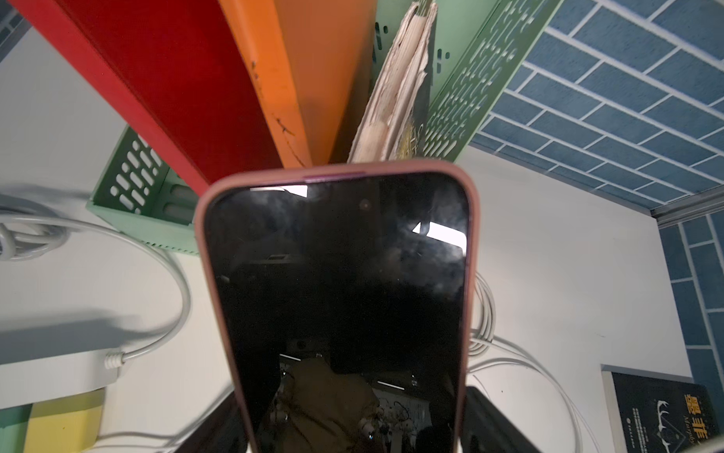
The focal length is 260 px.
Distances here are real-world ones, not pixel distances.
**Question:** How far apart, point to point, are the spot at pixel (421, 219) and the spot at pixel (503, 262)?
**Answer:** 426 mm

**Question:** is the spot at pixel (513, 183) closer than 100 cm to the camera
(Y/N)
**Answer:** Y

